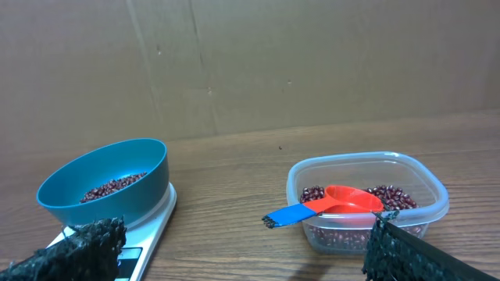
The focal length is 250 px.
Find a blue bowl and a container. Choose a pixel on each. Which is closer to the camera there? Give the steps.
Blue bowl: at (129, 157), depth ≈ 42.6 cm
Container: at (337, 231), depth ≈ 25.6 cm
Compare the depths: 25.6 < 42.6
Closer: container
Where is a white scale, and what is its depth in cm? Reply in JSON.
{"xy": [144, 229], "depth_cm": 34.1}
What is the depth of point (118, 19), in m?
0.565
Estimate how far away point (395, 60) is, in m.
0.540
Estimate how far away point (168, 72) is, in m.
0.603
